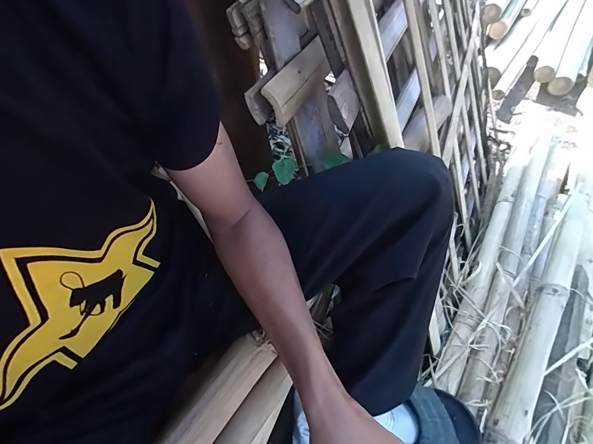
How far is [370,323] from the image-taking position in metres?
0.397

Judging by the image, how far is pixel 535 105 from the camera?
139.3cm

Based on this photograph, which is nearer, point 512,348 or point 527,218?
point 512,348

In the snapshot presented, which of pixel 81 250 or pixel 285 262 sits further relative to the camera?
pixel 285 262

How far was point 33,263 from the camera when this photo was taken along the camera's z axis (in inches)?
7.97

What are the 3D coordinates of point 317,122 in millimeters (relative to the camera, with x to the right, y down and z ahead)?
(31, -145, 473)

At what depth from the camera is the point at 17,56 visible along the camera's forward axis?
149 millimetres

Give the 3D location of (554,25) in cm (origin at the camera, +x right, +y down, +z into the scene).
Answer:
(129.6, -98.6, 163.2)

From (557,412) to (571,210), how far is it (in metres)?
0.469

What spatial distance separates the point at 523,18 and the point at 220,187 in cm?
188.0

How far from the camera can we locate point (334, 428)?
27.4 cm

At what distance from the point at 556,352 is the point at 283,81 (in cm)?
77.1

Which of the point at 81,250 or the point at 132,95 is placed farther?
the point at 81,250

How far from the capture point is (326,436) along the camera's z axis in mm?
273

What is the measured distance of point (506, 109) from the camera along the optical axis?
136.6 centimetres

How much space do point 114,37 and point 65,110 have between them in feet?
0.153

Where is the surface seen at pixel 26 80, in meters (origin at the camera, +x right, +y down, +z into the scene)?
(-0.128, -0.067, 0.154)

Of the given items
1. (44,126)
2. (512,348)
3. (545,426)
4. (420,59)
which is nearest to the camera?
(44,126)

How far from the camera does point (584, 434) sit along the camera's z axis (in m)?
0.618

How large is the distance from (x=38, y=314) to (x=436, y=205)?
0.339m

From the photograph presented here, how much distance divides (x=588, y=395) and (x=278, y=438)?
0.606m

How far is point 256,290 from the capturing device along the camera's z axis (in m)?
0.346

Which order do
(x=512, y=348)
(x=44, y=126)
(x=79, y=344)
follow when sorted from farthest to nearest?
(x=512, y=348) → (x=79, y=344) → (x=44, y=126)
